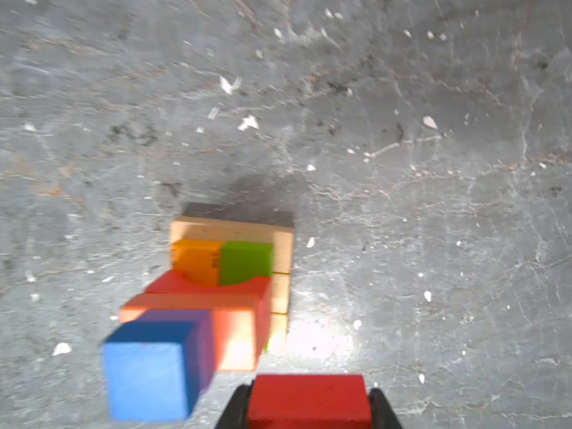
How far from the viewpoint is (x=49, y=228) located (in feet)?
0.761

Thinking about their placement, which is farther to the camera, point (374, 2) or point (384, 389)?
point (384, 389)

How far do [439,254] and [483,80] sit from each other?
10.4cm

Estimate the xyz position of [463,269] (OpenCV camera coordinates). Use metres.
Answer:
(0.117, 0.034, 0.209)

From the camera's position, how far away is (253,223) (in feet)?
0.703

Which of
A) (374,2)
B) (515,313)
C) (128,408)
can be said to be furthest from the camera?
(515,313)

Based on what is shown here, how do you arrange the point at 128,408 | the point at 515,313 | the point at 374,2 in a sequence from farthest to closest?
the point at 515,313 > the point at 374,2 > the point at 128,408

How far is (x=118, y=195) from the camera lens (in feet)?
0.732

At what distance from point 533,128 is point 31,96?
309mm

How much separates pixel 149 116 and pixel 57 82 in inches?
2.29

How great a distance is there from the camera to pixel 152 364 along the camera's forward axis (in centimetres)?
12.3

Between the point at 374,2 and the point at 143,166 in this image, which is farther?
the point at 143,166

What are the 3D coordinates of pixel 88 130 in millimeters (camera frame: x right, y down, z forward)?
(-122, -49, 218)

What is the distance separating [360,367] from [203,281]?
0.122 meters

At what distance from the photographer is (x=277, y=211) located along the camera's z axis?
0.704 feet

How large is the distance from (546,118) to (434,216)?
86 millimetres

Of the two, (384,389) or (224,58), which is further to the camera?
(384,389)

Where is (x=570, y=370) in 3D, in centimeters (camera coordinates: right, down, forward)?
(19.6, 10.1, 21.3)

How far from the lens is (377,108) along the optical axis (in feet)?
0.649

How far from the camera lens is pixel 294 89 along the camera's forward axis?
0.660 ft

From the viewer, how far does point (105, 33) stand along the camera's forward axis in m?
0.207

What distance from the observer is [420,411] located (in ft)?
0.748
